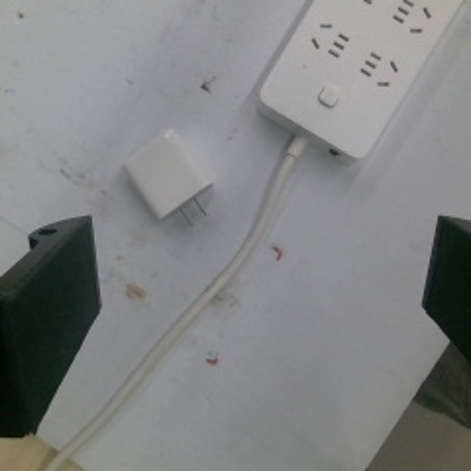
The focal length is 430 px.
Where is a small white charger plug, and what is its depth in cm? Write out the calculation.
Location: (169, 177)
Edge pixels: (145, 145), (198, 218)
Apparent span = sqrt((198 - 145)^2 + (218 - 145)^2) = 90 px
Real span ≈ 6.7 cm
Distance = focal length * real span / apparent span = 430 * 6.7 / 90 = 32.0 cm
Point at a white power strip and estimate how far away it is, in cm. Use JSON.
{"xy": [358, 67], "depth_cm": 29.0}
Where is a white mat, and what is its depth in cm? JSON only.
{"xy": [2, 97], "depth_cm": 33.2}
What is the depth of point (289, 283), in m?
0.325
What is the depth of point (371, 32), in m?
0.289
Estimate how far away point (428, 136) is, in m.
0.317
